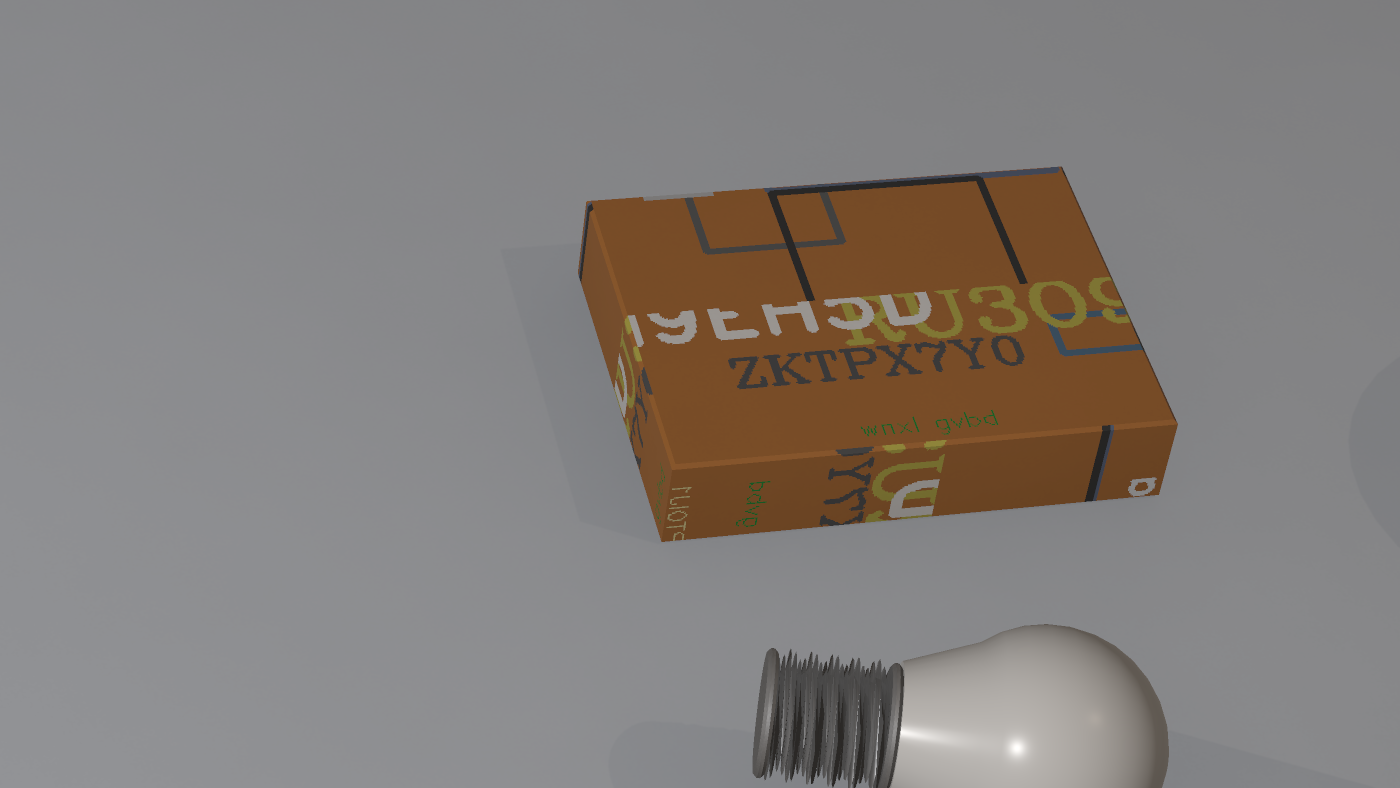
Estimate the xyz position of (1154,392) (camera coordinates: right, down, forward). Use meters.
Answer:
(0.096, 0.000, 0.828)

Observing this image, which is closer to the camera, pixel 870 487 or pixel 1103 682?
pixel 1103 682

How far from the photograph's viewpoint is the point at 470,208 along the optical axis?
0.881 meters

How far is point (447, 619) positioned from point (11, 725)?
90mm

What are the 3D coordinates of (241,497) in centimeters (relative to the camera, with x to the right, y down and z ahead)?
(-9.5, 2.1, 80.9)

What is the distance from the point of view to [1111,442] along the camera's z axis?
0.822 metres

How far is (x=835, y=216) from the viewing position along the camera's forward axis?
0.858m

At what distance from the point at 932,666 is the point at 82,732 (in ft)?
0.541

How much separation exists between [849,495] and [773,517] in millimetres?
16

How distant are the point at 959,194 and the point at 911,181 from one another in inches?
0.44

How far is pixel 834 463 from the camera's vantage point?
80.7 centimetres

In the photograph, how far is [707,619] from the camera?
798mm

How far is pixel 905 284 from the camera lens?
33.25 inches

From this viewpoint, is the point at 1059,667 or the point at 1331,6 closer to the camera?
the point at 1059,667

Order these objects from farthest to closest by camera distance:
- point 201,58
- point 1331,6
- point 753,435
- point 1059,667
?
1. point 1331,6
2. point 201,58
3. point 753,435
4. point 1059,667

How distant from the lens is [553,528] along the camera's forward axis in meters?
0.812

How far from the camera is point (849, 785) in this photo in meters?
0.748
